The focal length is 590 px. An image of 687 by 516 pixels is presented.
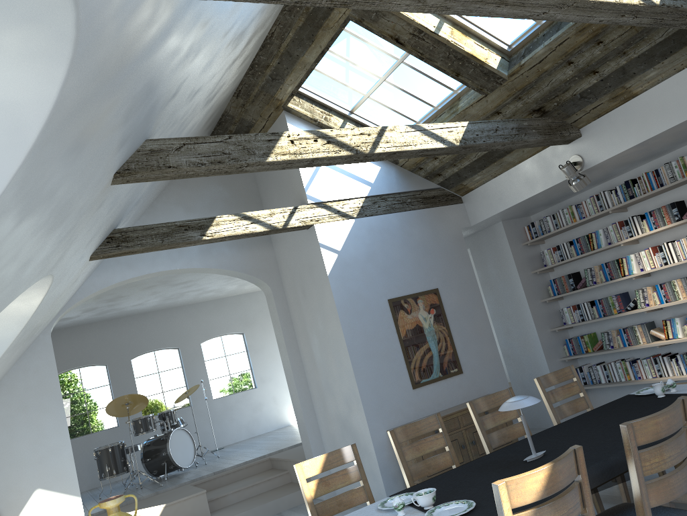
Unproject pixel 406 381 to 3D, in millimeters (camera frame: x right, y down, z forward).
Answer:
(703, 1387, 6669)

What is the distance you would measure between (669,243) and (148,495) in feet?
23.4

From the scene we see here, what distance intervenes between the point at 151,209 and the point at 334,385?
3.04 metres

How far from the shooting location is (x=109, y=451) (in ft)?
29.0

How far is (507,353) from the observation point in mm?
8262

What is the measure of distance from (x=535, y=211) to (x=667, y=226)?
1.91m

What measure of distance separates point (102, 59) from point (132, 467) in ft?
29.7

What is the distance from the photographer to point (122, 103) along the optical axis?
2828 millimetres

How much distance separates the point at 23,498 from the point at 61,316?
6.09ft

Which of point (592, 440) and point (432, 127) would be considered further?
point (432, 127)

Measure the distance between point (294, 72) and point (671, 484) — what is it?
16.7ft

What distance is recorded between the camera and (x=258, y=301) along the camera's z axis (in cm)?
1298

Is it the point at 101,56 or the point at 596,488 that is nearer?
the point at 101,56

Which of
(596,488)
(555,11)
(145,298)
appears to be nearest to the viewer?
(596,488)

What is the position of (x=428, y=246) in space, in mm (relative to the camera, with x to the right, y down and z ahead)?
(1043, -144, 7312)

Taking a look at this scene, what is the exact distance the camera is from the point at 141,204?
6.34 metres

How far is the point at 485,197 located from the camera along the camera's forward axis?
24.3 ft

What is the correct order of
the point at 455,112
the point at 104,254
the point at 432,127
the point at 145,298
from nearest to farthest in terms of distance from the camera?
the point at 432,127 → the point at 104,254 → the point at 455,112 → the point at 145,298

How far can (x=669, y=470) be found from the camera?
490 cm

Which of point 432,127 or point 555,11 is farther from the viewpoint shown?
point 432,127

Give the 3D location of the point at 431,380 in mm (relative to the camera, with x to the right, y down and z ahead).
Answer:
(1009, 1401, 6807)

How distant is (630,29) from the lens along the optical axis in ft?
15.9

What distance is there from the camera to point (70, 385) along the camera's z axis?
11022 millimetres
